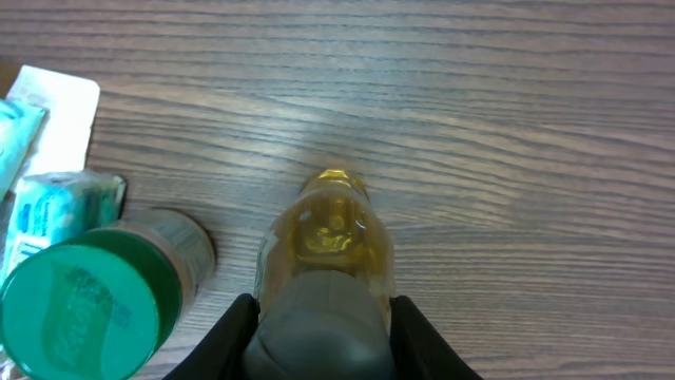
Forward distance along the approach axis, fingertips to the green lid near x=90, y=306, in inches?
1.4

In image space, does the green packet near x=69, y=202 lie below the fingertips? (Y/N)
N

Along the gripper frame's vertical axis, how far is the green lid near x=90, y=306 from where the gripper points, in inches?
down by 1.3

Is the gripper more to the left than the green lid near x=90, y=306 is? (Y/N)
N

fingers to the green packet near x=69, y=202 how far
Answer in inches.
6.1

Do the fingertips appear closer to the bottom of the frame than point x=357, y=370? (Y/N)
N

